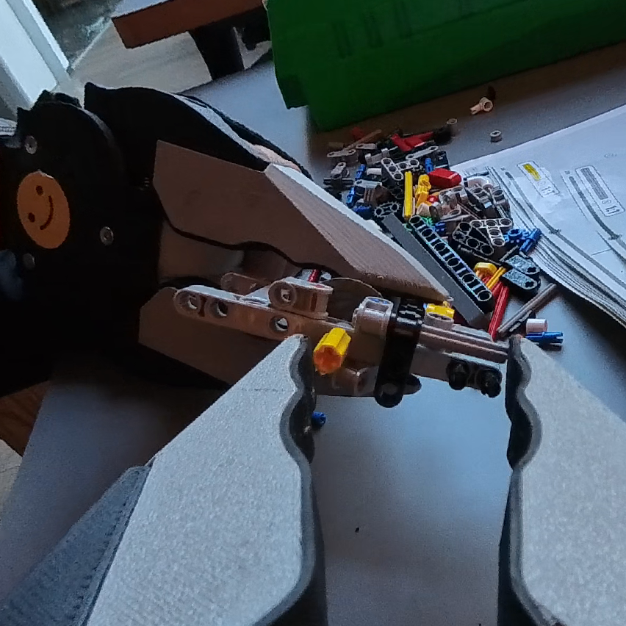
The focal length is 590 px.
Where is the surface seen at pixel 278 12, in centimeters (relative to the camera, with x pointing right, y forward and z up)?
(-1.5, 46.5, 20.4)

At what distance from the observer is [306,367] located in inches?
4.87

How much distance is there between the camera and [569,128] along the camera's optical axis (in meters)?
0.389

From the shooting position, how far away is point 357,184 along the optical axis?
0.414m

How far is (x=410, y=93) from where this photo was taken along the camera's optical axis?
0.501 meters

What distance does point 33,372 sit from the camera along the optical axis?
0.411 m

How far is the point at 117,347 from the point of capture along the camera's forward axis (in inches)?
9.04

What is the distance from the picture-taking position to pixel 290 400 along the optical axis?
4.32 inches

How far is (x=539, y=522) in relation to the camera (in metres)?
0.075

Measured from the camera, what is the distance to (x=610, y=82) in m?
0.422
